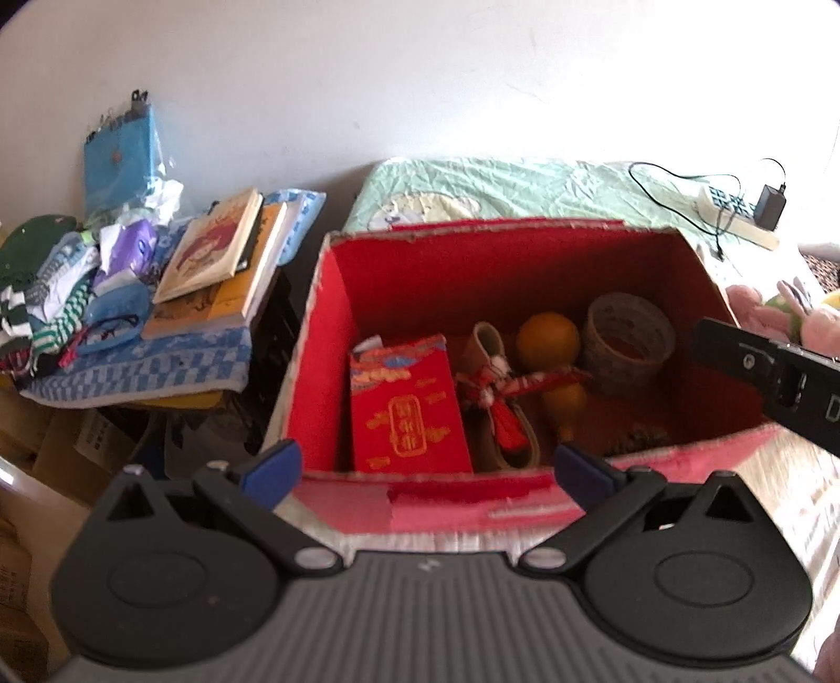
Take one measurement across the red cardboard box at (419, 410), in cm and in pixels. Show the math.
True size ~ 7.1 cm
Edges: (351, 425), (457, 402)
Size in the image = sqrt((457 - 351)**2 + (425 - 402)**2) = 108 px
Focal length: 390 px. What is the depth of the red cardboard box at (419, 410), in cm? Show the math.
Depth = focal length * true size / size in the image = 390 * 7.1 / 108 = 25.6 cm
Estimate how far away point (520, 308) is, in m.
0.306
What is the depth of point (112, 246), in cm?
45.5
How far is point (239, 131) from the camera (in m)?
0.524
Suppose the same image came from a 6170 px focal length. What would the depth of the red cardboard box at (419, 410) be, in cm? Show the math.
Depth = focal length * true size / size in the image = 6170 * 7.1 / 108 = 405.6 cm
